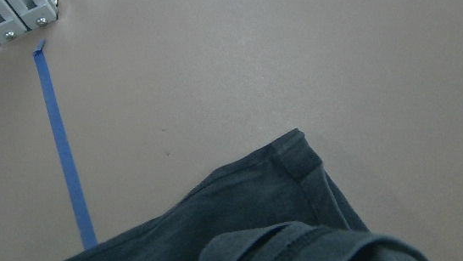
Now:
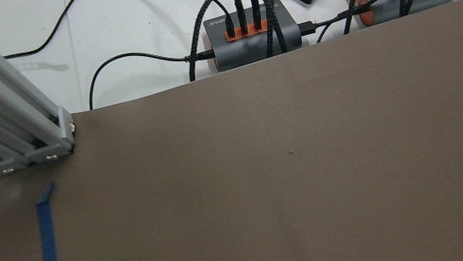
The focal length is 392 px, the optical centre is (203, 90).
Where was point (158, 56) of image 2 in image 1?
out of view
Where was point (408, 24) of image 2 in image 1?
out of view
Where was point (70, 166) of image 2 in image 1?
[57, 28]
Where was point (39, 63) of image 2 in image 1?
hidden
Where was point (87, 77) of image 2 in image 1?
hidden
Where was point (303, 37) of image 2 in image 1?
out of view
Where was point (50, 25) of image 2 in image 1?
out of view
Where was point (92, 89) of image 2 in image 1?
hidden
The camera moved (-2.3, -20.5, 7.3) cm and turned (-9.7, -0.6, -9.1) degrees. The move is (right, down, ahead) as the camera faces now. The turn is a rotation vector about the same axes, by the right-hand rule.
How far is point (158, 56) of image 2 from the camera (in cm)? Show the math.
Match in image 1: out of view, so can't triangulate
Estimated depth ≈ 44.5 cm
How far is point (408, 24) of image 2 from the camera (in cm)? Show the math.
Match in image 1: out of view, so can't triangulate
Estimated depth ≈ 32.7 cm
